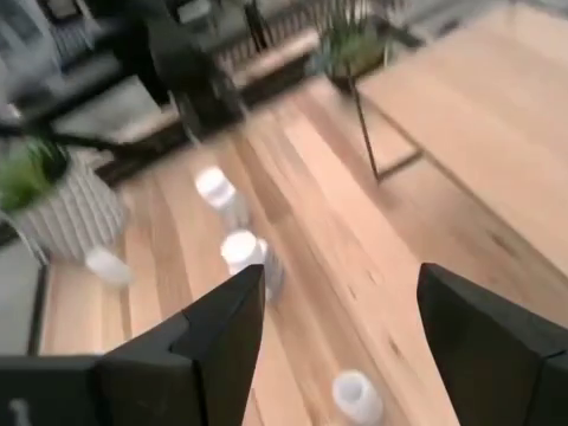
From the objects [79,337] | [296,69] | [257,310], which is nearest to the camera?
[257,310]

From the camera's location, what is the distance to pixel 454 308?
82 mm

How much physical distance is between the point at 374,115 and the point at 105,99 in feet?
2.555

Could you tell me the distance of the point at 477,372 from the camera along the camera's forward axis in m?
0.074

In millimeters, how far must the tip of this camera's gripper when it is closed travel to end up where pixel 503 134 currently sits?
253

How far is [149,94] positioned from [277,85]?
19.08 inches

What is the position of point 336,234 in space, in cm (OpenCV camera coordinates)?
(6.7, 2.8, 47.7)

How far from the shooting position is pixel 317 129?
0.627m

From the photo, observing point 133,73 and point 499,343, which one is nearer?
point 499,343

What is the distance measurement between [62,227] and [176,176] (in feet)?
0.646

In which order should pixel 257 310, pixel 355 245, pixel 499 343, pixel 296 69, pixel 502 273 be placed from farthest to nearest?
1. pixel 296 69
2. pixel 355 245
3. pixel 502 273
4. pixel 257 310
5. pixel 499 343

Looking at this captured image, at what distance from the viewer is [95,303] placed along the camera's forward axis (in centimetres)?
56.4

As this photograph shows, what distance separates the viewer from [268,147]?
2.124ft

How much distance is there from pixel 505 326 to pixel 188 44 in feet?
2.166

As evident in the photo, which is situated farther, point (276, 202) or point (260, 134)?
point (260, 134)

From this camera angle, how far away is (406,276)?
407mm

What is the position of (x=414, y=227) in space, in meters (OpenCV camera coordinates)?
(0.154, 0.017, 0.440)

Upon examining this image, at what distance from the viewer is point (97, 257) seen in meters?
0.526

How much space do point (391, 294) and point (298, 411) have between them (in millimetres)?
149

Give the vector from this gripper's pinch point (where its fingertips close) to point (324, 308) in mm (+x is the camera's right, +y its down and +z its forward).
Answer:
(28, 85, 313)

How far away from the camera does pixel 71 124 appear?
103.2cm

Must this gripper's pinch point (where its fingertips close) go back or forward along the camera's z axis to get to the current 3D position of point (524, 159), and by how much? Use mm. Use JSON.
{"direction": "forward", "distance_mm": 161}

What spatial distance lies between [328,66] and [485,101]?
34.4 cm

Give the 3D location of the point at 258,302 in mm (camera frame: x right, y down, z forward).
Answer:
(-6, 22, 93)

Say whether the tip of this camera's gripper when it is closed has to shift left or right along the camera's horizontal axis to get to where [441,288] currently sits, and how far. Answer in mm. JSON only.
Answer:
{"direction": "right", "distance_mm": 20}

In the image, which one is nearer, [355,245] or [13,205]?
[355,245]

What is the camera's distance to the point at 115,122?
1062 millimetres
